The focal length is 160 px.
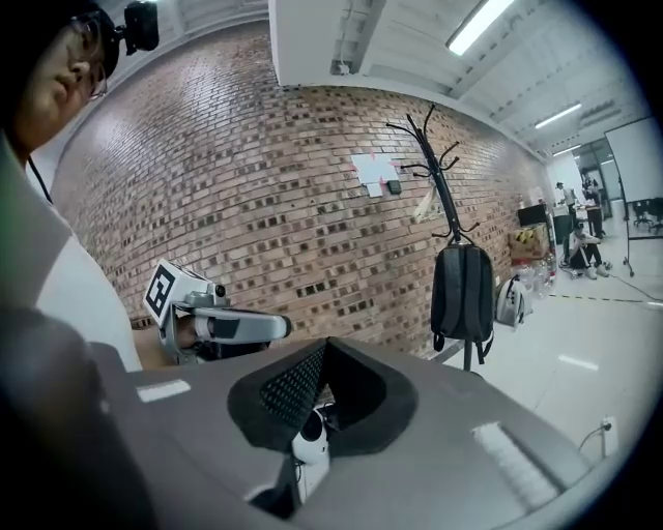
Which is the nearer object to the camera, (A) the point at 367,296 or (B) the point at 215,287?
(B) the point at 215,287

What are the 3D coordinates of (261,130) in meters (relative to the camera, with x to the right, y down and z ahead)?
(-0.464, -0.870, 0.795)

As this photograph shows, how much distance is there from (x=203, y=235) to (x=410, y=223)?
128.3cm

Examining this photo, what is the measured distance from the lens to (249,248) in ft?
2.595

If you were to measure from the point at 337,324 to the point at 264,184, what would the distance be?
91.5 centimetres

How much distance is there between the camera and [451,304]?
58.1cm

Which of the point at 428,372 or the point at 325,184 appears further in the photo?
the point at 325,184

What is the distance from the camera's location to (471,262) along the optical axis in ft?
1.780

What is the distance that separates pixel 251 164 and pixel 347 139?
646 mm

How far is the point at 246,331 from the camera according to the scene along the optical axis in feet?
0.473

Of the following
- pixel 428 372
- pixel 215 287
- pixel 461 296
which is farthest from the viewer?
pixel 461 296

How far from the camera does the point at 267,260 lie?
2.655 ft

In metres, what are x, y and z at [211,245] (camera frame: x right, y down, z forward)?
(-0.677, -0.097, 0.752)

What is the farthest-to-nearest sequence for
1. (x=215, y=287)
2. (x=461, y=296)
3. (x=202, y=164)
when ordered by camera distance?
(x=202, y=164), (x=461, y=296), (x=215, y=287)

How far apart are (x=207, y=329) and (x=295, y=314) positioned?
0.733m

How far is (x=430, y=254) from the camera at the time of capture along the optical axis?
99.2 cm

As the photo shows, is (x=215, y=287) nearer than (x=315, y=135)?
Yes

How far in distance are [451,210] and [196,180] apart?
4.781ft

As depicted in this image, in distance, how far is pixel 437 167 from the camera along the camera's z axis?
2.049 ft

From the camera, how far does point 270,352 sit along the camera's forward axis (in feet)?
0.283

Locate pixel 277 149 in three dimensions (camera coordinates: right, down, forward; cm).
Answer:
(-34.1, -70.3, 81.5)

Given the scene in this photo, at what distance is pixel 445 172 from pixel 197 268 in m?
1.930

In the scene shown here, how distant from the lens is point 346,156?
2.921 feet
